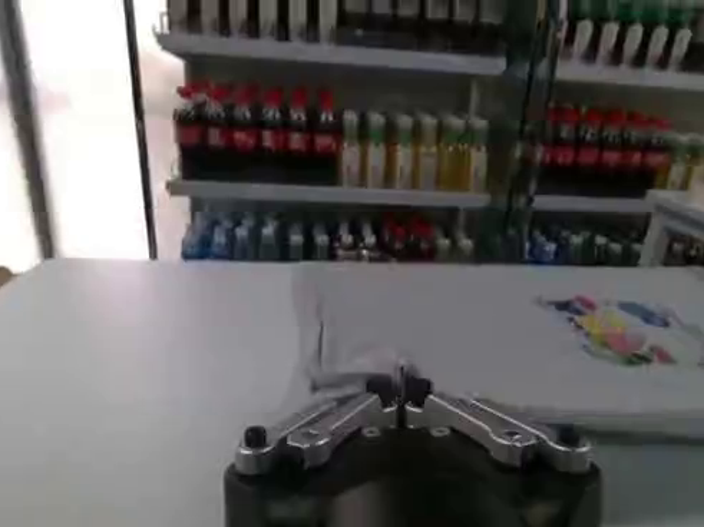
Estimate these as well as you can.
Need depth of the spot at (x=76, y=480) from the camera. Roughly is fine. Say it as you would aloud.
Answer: twenty-six centimetres
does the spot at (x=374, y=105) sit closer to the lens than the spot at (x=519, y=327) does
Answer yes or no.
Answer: no
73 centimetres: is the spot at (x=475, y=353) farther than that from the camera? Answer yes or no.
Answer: no
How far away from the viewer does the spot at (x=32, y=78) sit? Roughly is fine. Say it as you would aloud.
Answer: one hundred seventy-five centimetres
